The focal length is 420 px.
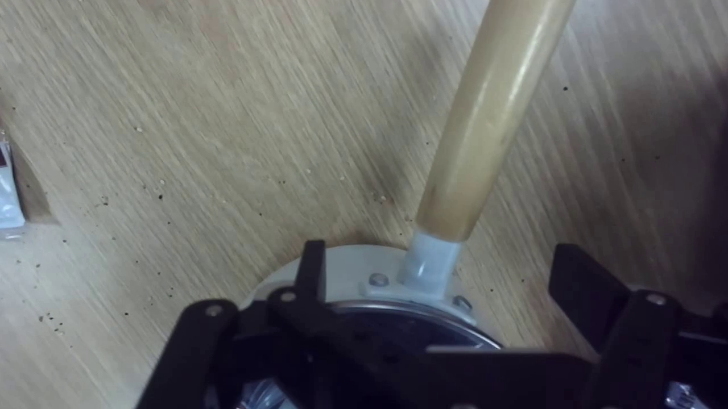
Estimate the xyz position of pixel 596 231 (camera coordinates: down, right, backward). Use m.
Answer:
(0.014, 0.127, -0.228)

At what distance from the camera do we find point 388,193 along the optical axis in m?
0.226

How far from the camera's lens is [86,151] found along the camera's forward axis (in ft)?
0.736

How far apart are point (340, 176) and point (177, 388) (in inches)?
6.07

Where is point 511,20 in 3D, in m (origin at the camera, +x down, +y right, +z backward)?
(-0.060, 0.047, -0.134)

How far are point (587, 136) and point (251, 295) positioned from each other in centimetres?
20.1

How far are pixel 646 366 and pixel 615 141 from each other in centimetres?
16.8

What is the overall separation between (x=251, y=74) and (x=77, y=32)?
8.9 cm

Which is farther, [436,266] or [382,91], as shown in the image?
[382,91]

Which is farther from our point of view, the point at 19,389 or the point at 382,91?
the point at 19,389

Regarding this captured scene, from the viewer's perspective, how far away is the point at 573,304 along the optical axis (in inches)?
5.70

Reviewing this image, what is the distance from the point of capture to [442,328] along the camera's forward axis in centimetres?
15.4

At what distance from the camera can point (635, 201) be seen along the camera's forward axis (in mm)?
224

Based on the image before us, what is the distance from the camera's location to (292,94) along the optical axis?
216 mm

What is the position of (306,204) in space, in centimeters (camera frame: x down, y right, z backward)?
(-0.1, -3.2, -22.9)

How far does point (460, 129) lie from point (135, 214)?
0.185 meters

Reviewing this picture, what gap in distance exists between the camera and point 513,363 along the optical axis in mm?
92

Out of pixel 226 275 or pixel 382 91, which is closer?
pixel 382 91

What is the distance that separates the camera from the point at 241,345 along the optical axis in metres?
0.109

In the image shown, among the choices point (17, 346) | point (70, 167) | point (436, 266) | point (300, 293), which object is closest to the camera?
point (300, 293)

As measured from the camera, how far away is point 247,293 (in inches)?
9.50

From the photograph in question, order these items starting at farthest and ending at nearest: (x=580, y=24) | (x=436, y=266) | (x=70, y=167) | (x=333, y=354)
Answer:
(x=70, y=167) → (x=580, y=24) → (x=436, y=266) → (x=333, y=354)

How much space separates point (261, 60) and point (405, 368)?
0.179 m
